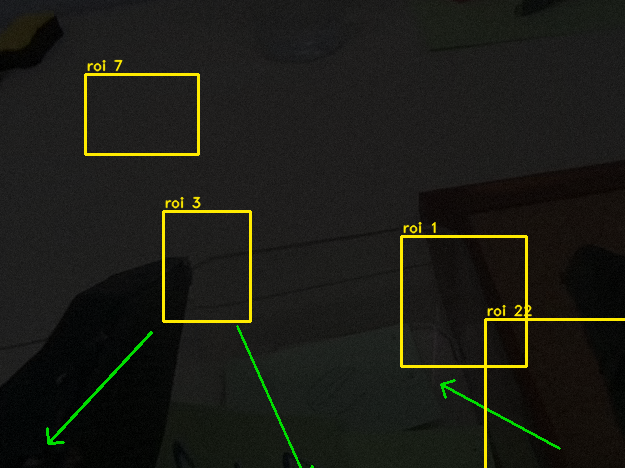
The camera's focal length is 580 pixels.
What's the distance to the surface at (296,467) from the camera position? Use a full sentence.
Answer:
Measured from the camera, the surface at (296,467) is 0.18 metres away.
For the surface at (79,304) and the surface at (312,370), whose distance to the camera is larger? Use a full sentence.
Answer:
Of the surface at (79,304) and the surface at (312,370), the one sitting further away is the surface at (312,370).
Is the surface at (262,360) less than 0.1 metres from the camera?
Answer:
Nope.
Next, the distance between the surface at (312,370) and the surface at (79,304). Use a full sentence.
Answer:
Measured point to point, the surface at (312,370) and the surface at (79,304) are 0.16 metres apart.
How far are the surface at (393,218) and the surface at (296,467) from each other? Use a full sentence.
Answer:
Measured point to point, the surface at (393,218) and the surface at (296,467) are 0.14 metres apart.
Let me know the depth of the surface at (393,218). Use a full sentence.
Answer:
Along the camera's viewing axis, the surface at (393,218) is 0.29 metres out.
